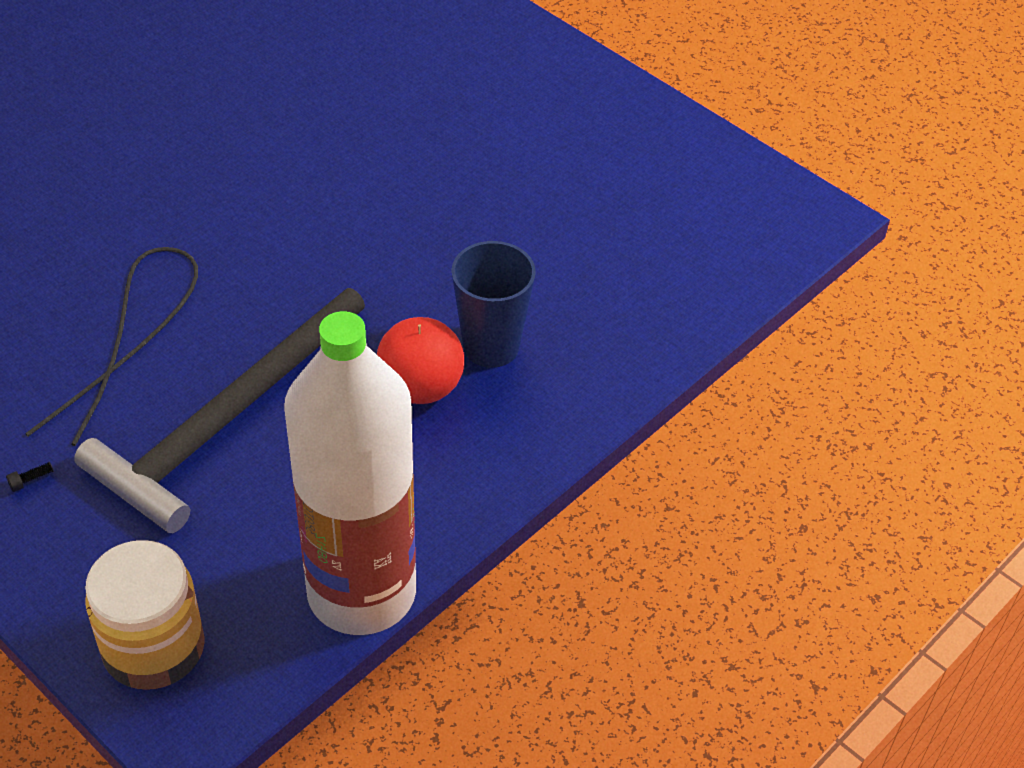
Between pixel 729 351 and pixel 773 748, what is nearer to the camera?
pixel 729 351

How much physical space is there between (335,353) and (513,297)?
1.122 ft

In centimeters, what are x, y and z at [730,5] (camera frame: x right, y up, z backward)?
(38.9, 67.4, -288.7)

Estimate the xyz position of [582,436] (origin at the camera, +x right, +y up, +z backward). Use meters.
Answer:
(0.061, -0.046, -1.414)

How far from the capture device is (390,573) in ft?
4.029

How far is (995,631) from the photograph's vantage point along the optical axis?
42.13 inches

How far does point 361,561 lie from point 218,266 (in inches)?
17.50

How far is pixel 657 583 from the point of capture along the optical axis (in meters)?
2.089

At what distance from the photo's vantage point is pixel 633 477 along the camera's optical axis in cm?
219.9

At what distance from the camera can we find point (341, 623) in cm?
126.8

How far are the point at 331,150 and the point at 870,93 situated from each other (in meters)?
1.374

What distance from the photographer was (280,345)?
143.9 cm

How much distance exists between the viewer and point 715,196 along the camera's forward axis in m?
1.617

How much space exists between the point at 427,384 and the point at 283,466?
5.56 inches

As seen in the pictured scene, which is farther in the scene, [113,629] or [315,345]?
[315,345]

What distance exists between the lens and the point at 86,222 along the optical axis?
5.139 ft
